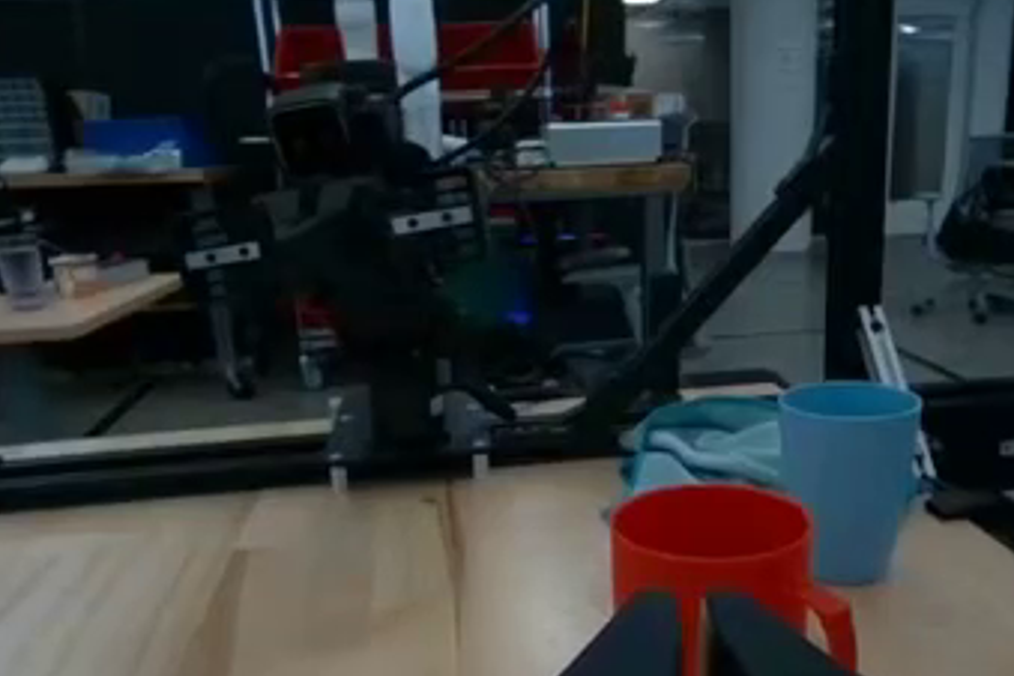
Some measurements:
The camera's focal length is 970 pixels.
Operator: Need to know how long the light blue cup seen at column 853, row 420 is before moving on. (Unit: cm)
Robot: 11.8 centimetres.
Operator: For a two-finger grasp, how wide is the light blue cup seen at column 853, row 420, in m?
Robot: 0.072 metres.
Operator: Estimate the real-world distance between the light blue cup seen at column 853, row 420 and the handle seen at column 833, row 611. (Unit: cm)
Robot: 17.3 centimetres.
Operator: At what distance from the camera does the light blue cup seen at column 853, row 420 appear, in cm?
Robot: 50.8 centimetres.
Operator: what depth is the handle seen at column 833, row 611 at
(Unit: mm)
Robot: 361 millimetres.
